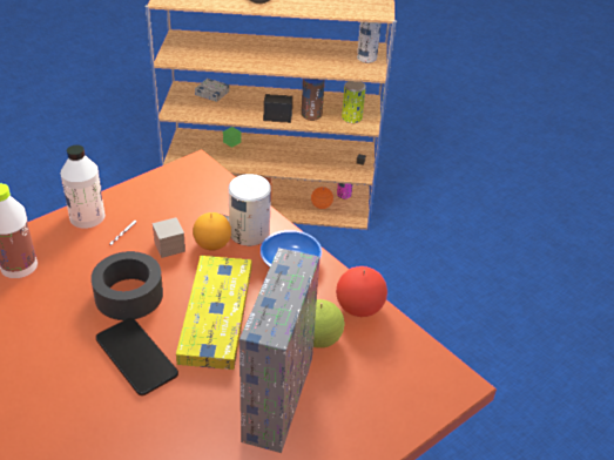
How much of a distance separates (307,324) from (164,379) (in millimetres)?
244

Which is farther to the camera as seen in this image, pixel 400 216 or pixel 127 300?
pixel 400 216

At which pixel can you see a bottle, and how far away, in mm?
[82, 189], 1344 mm

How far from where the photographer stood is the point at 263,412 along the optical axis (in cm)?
101.6

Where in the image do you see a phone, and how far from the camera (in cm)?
(136, 356), 117.1 cm

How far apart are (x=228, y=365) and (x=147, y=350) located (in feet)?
0.424

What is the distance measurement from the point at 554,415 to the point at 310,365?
116.7 centimetres

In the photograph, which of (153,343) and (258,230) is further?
(258,230)

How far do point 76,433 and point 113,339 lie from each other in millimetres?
168

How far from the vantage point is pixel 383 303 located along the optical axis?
1.240m

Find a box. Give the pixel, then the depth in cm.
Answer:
(215,313), 122.2 cm

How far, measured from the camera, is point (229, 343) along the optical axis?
1.178 metres

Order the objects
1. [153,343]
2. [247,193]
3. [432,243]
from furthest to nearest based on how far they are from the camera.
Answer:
[432,243] > [247,193] > [153,343]

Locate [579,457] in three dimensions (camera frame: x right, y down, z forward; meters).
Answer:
(0.690, 0.577, 2.017)

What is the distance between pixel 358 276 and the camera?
4.036ft

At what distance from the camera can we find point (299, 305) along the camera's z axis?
38.63 inches

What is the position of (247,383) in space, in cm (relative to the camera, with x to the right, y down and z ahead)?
(-7.6, 19.5, 98.6)

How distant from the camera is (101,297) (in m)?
1.213

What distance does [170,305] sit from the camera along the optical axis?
4.150 ft

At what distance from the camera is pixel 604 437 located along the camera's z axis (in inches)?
81.38
